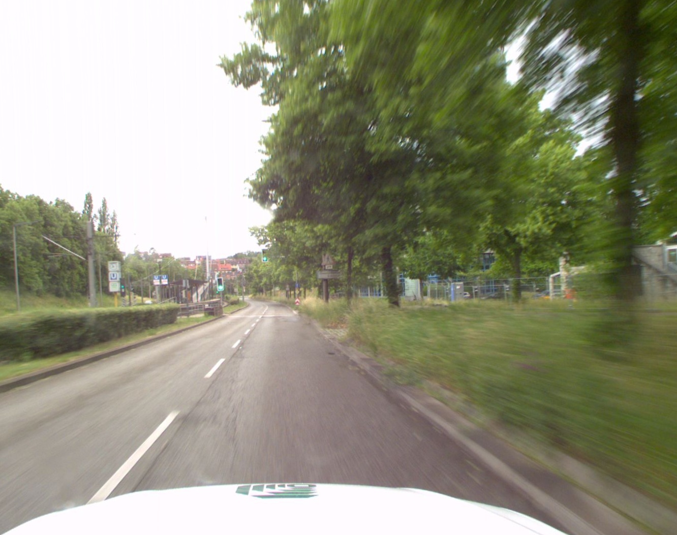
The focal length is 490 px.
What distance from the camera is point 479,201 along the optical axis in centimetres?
1467

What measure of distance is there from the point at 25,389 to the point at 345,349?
314 inches

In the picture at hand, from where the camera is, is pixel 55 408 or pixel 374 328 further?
pixel 374 328

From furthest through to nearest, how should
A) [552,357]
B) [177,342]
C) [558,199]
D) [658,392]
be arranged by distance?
[558,199]
[177,342]
[552,357]
[658,392]

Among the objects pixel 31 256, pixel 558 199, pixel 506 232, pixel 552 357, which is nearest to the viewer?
pixel 552 357

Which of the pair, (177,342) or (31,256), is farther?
(31,256)

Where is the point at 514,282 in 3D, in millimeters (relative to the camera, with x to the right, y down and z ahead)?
(11018, 1017, 33595)

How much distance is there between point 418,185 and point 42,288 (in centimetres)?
7097

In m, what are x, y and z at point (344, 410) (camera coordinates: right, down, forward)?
(0.06, 1.94, 6.75)

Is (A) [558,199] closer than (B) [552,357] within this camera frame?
No

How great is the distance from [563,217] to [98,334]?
82.5 ft

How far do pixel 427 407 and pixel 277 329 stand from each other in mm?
17979

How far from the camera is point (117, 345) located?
14.9 m

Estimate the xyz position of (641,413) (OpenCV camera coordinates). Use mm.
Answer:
(1820, 891, 3268)

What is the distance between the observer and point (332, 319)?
24.6 meters

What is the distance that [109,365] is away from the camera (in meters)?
11.1

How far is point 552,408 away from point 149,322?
22852 mm

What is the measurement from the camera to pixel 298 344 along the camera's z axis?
642 inches

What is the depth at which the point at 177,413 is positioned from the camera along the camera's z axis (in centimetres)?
637

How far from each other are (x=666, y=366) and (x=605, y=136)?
284cm

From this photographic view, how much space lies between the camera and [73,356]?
1156 centimetres

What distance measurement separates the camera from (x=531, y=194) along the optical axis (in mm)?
13922

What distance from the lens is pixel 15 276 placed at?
196 feet
